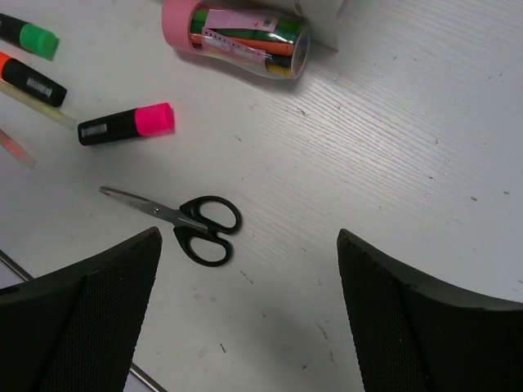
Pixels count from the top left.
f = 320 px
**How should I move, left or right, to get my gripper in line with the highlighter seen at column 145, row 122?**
left

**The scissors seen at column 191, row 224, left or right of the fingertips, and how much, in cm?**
6.0 cm left

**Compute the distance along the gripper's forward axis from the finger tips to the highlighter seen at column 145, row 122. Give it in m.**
0.164 m

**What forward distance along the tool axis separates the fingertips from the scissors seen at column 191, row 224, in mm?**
89 mm

